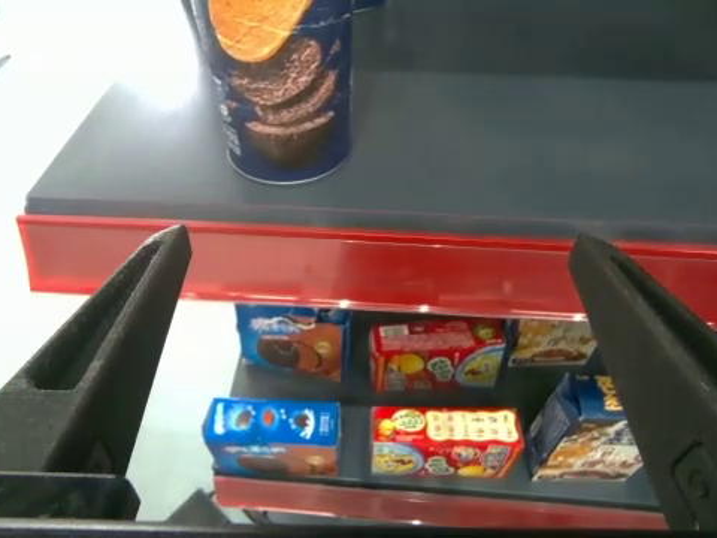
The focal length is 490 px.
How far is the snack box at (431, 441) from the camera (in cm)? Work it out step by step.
Actual size: about 14.6 cm
Endpoints: (372, 441), (523, 443)
Apparent size = sqrt((523 - 372)^2 + (443 - 441)^2) = 151 px
Distance from the camera = focal length * actual size / apparent size = 490 * 14.6 / 151 = 47.4 cm
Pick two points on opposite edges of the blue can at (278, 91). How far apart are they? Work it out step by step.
Actual size: about 6.0 cm
Endpoints: (217, 91), (350, 91)
Apparent size = 350 - 217 = 133 px
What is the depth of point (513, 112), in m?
0.282
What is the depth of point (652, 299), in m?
0.101
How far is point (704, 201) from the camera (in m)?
0.230
